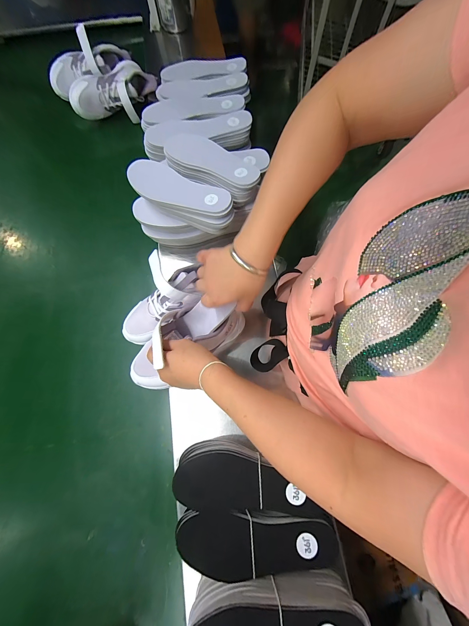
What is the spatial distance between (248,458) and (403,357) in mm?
282

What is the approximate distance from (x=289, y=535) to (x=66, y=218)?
0.776 metres

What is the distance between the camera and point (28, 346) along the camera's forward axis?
48.9cm

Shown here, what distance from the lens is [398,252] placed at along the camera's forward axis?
0.165 m

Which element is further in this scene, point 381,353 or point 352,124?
point 352,124

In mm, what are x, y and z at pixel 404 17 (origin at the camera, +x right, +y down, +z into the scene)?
(132, -229, 186)

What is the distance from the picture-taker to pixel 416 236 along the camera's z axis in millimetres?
156

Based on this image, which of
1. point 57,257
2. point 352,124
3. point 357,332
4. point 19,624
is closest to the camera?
point 357,332

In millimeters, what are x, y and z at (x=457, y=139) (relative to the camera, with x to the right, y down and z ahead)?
(129, -101, 139)

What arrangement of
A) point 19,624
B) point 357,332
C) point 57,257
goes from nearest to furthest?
1. point 357,332
2. point 19,624
3. point 57,257

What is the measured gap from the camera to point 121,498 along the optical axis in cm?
40.1

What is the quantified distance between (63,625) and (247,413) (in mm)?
458

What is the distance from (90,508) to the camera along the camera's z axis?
39.7 centimetres

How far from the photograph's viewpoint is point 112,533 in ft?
1.272

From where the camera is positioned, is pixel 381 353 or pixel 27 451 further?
pixel 27 451

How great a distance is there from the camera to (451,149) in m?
0.142

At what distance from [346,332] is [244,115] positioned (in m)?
0.591

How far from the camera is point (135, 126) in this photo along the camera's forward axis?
2.259 feet

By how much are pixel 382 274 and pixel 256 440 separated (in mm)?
201

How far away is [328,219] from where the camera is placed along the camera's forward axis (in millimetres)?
1196

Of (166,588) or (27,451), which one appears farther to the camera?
(27,451)

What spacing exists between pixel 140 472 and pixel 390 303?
46.2cm

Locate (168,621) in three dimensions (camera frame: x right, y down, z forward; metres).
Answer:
(-0.097, 0.452, 0.352)
